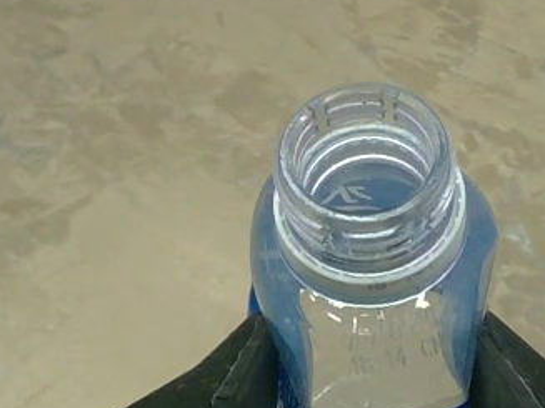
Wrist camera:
How far apart are point [10, 62] and point [10, 0] in real space, point to point? In cm, please. Format: JSON Answer: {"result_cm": 6.0}
How far apart are point [520, 395] and point [107, 177] in real space, point to point? In cm, please. Format: JSON Answer: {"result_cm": 38.8}
How far apart are point [285, 192] and point [45, 385] in real space, point to point? In cm, please. Format: JSON Answer: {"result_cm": 31.9}
Which lies at a shorter distance from the camera: point [10, 62] or point [285, 192]? Format: JSON Answer: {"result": "point [285, 192]"}
